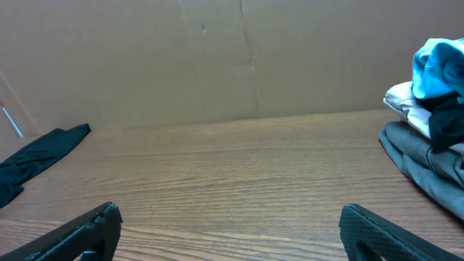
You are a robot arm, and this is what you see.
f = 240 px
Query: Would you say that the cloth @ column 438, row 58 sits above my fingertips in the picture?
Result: yes
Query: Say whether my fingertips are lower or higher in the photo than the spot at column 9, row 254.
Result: higher
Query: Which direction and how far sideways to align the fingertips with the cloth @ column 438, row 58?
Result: right: 0.264 m
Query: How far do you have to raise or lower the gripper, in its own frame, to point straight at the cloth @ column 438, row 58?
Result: up: 0.031 m
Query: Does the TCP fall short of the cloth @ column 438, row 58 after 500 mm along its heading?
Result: no
